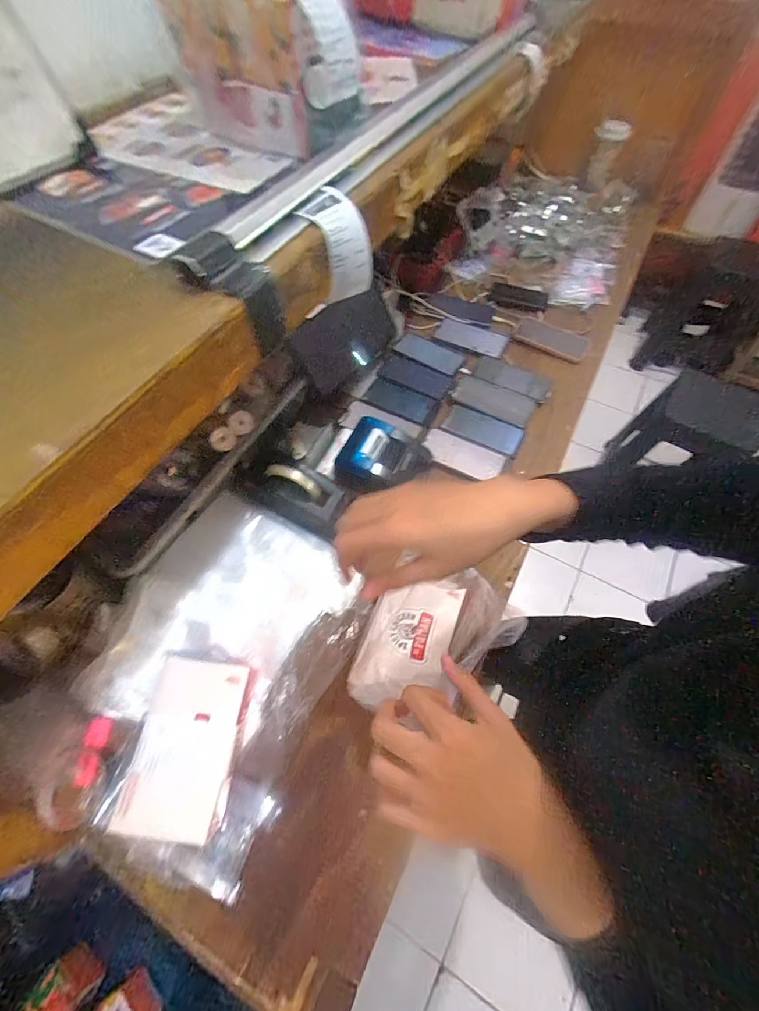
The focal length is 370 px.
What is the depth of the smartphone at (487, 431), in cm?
77.4
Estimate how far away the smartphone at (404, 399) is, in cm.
81.2
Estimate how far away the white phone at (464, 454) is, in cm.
74.2
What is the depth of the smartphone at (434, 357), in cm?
87.1
